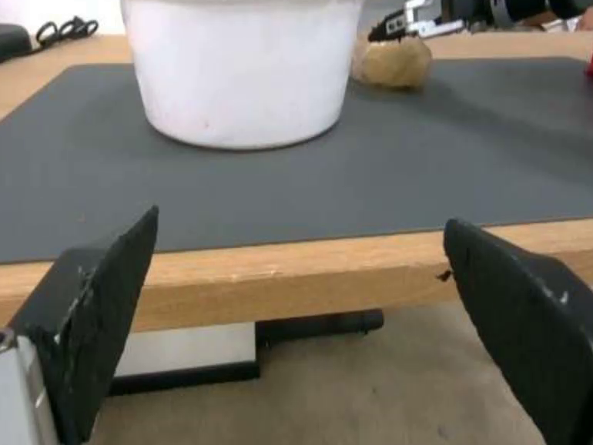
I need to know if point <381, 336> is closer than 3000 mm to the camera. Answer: Yes
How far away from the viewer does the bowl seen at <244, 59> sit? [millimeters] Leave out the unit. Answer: 271
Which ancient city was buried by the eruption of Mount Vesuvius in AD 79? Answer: Pompeii
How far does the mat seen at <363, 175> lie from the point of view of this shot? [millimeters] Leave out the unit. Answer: 293
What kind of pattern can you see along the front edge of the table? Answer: light wood grain
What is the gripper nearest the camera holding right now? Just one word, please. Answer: nothing
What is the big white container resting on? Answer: a dark grey mat
